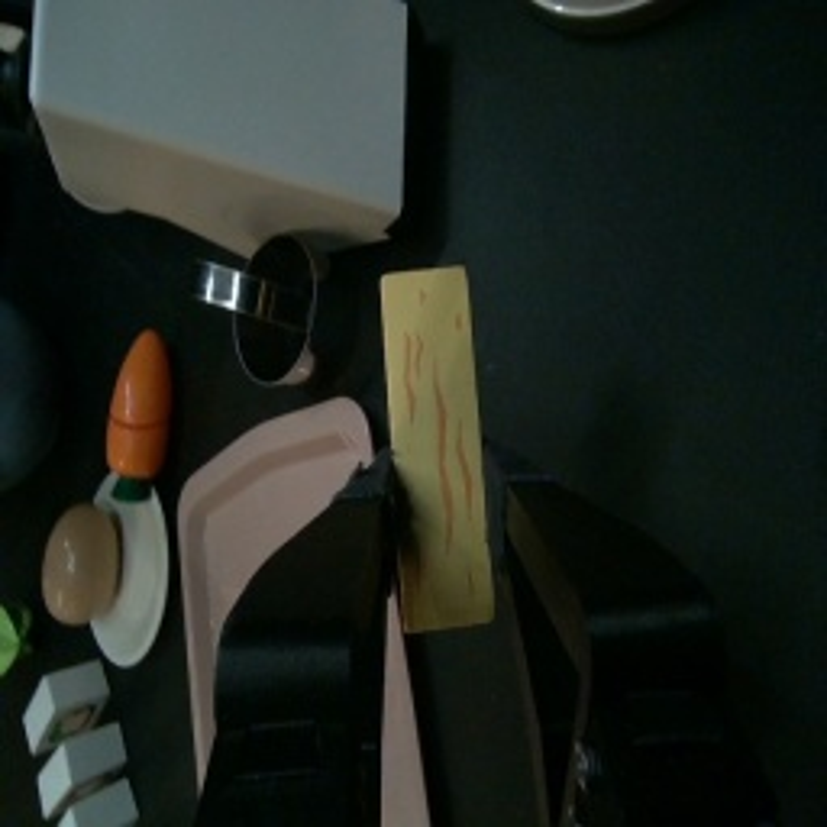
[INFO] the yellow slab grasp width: 2.1 centimetres
